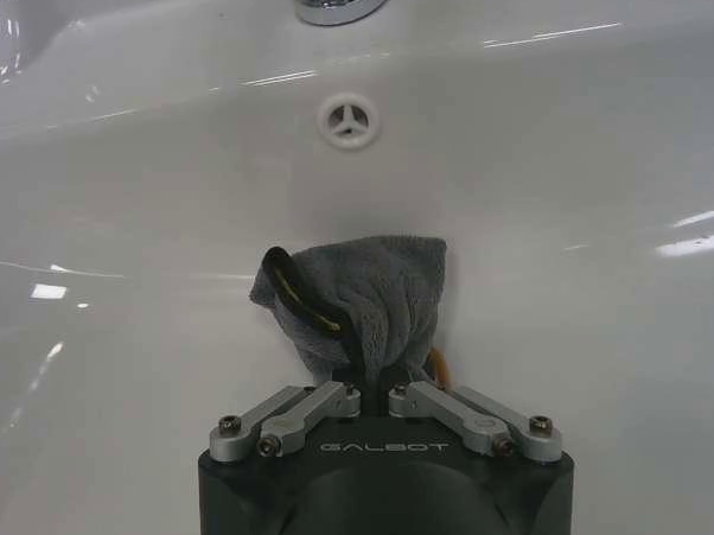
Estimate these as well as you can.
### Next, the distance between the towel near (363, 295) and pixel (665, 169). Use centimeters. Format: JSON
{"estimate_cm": 15.4}

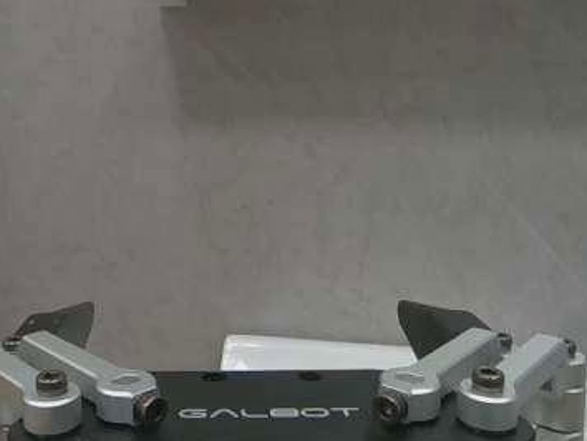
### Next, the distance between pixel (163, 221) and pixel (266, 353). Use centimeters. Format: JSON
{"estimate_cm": 18.4}

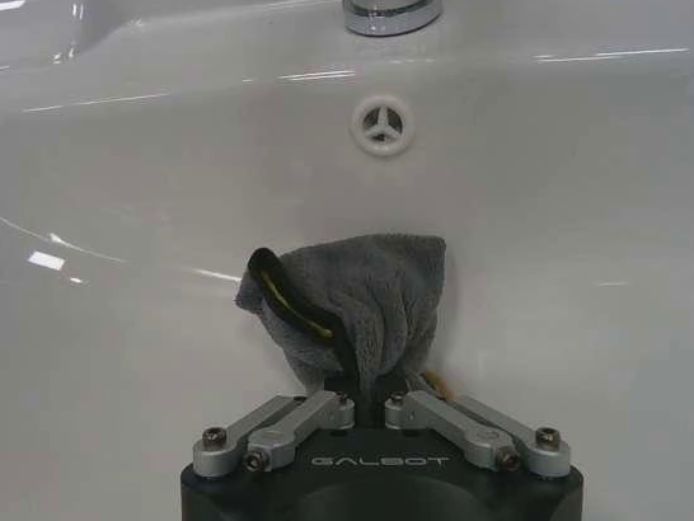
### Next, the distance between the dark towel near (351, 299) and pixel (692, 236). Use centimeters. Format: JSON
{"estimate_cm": 15.6}

